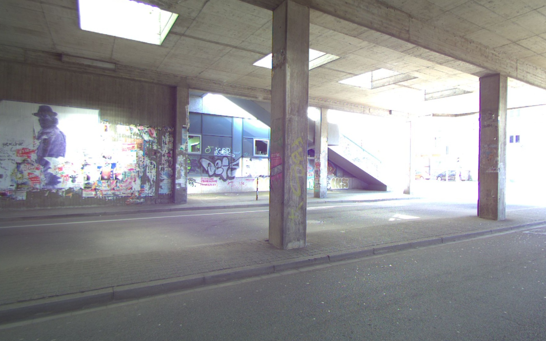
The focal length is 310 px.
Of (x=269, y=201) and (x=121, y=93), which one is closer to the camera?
(x=269, y=201)

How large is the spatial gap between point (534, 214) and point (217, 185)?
1347 centimetres

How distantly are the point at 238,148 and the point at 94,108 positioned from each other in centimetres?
776

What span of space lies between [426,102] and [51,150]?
16641 mm

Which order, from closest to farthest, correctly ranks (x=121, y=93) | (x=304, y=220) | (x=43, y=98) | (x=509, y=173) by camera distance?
(x=304, y=220), (x=43, y=98), (x=121, y=93), (x=509, y=173)

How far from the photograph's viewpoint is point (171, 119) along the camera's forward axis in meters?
12.4

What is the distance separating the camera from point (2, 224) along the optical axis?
7.92 metres

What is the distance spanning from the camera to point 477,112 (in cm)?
919

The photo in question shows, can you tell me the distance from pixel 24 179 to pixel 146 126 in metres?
4.03

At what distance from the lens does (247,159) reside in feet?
58.6

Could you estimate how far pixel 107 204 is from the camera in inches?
438

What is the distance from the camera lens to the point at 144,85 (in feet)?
39.2

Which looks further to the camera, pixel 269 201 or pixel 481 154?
pixel 481 154

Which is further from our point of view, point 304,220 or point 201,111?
point 201,111

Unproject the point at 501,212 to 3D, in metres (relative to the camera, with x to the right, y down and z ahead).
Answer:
(6.65, 1.18, 8.90)

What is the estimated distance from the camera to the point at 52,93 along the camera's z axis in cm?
1057

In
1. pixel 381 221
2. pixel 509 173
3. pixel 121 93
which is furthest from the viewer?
pixel 509 173

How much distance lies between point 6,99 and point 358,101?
14.7 metres

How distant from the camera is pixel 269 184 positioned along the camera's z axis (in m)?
5.55

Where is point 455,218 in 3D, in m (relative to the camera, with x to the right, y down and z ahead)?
(4.94, 1.25, 8.33)

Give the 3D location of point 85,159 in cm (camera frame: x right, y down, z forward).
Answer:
(-648, -38, 1107)

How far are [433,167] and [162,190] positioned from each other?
50601 millimetres

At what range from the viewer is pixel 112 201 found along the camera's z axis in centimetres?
1152
